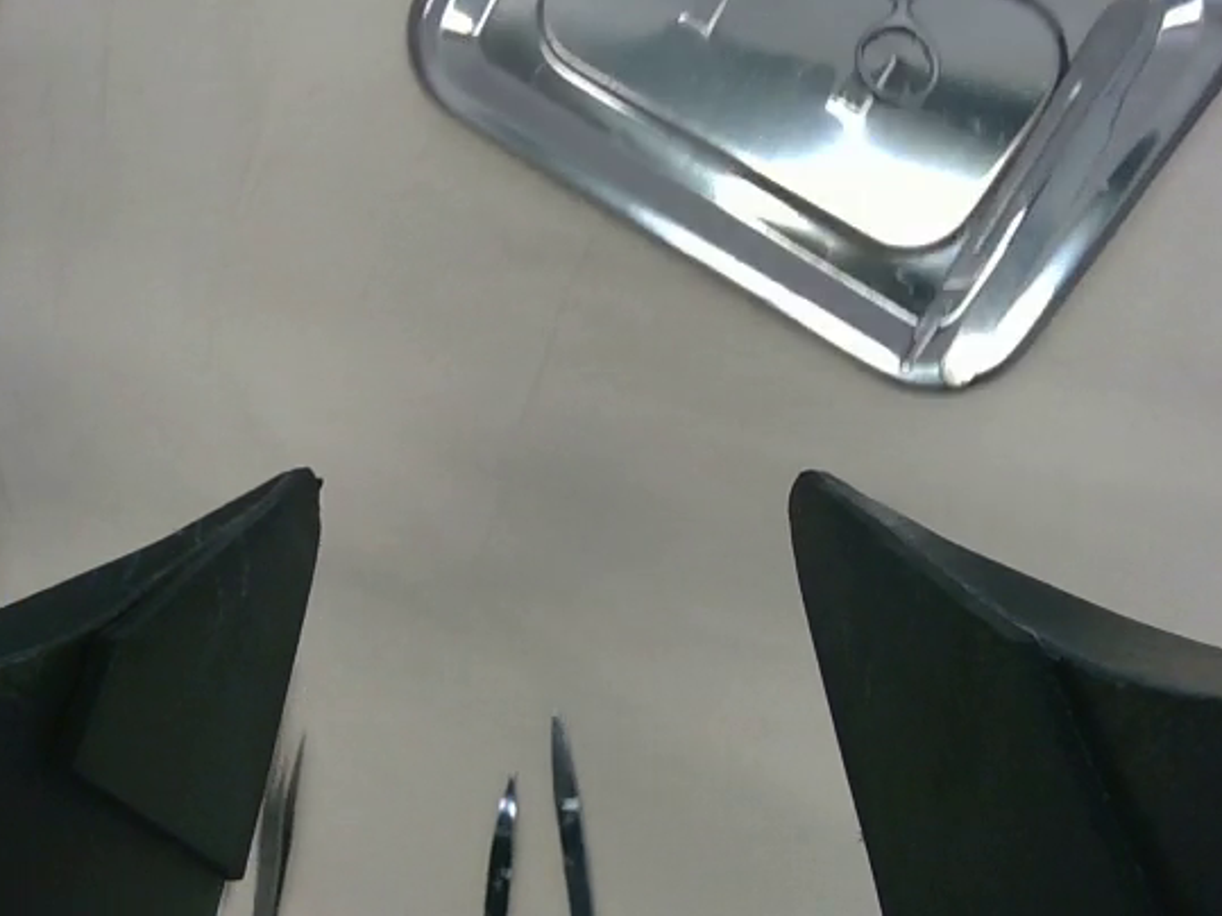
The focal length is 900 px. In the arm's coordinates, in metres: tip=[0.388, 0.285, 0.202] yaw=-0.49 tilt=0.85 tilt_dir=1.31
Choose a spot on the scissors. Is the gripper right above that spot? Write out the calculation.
Scissors: pixel (898, 32)
Going straight down, the gripper lands at: (686, 407)
Gap right in the image ≈ 0.071 m
Gap up in the image ≈ 0.126 m
Image right, in the arm's axes = (cos(yaw), sin(yaw)) = (cos(-0.49), sin(-0.49)) = (0.882, -0.471)
Image up, in the arm's axes = (-sin(yaw), cos(yaw)) = (0.471, 0.882)
Move = gap right * image right + gap up * image up = 0.071 * (0.882, -0.471) + 0.126 * (0.471, 0.882) = (0.122, 0.078) m
Target = tip + move = (0.388, 0.285) + (0.122, 0.078) = (0.510, 0.363) m
Distance to move = sqrt(0.122^2 + 0.078^2) = 0.145 m
Lined up (within 0.02 m)? 0.145 >= 0.02, so no
